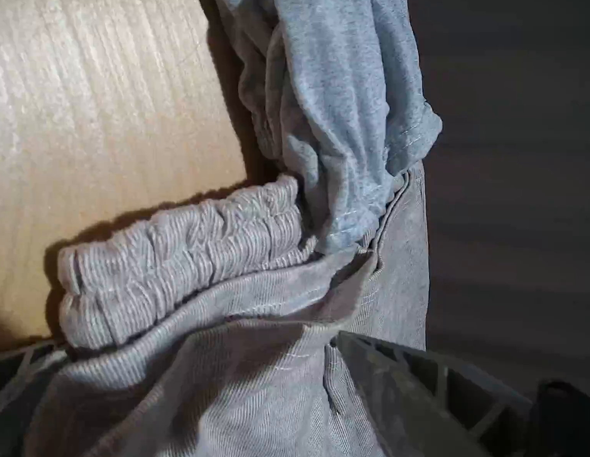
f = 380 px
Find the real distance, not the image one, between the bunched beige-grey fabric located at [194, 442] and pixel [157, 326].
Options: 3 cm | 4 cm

4 cm

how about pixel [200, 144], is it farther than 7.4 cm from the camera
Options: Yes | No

Yes

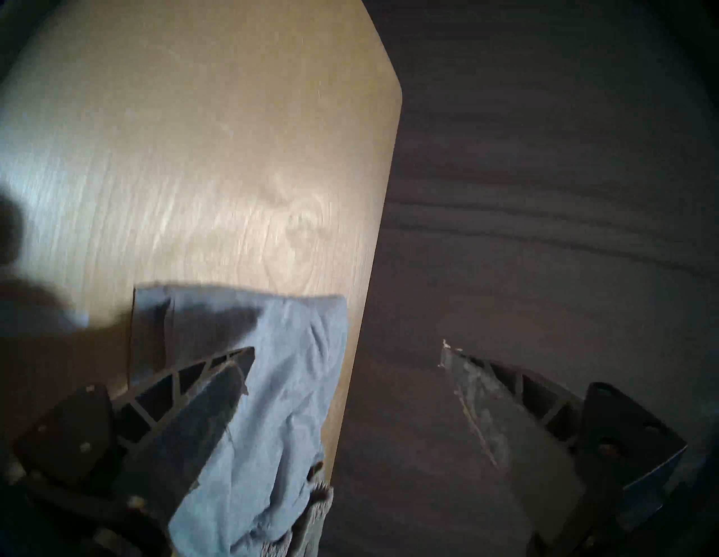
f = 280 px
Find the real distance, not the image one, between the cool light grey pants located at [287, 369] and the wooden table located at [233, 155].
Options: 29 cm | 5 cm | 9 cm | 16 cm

16 cm

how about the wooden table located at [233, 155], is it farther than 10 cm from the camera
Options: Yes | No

Yes

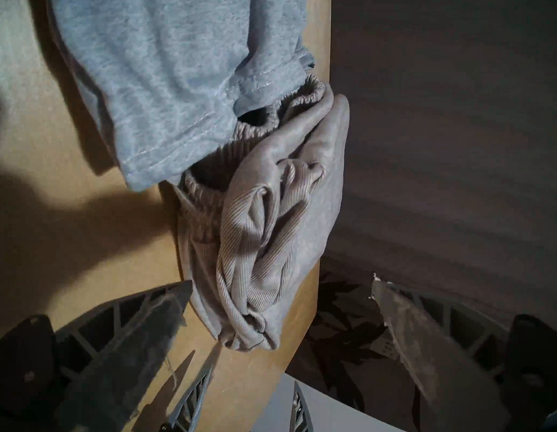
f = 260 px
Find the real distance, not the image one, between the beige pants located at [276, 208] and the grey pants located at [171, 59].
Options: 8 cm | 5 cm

8 cm

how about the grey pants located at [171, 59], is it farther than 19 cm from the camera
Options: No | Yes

No

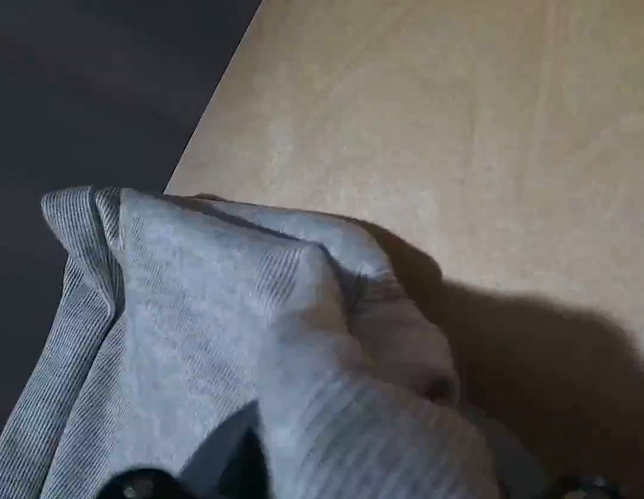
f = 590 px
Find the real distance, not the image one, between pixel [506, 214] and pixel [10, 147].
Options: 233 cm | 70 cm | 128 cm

70 cm

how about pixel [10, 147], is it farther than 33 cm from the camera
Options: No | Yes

Yes

